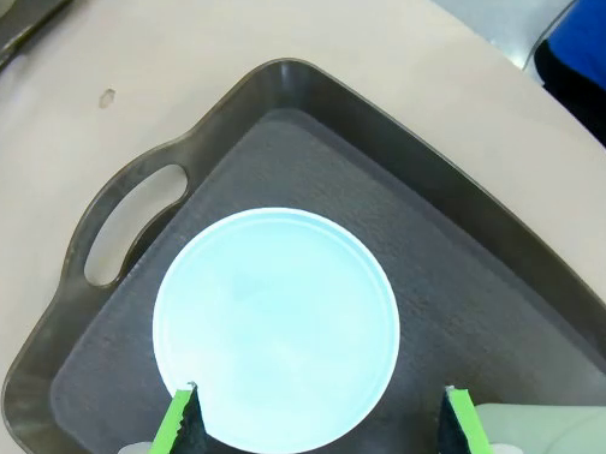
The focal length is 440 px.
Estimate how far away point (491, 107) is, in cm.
29.8
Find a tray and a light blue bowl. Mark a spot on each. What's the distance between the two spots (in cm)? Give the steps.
Tray: at (500, 323), depth ≈ 26.6 cm
Light blue bowl: at (277, 315), depth ≈ 19.9 cm
Offset in the image plane ≈ 13.8 cm
Depth offset = 26.6 - 19.9 = 6.7 cm
Total distance = √(offset in the image plane² + depth offset²) = √(13.8² + 6.7²) = 15.3 cm
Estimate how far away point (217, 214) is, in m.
0.25
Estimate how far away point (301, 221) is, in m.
0.20
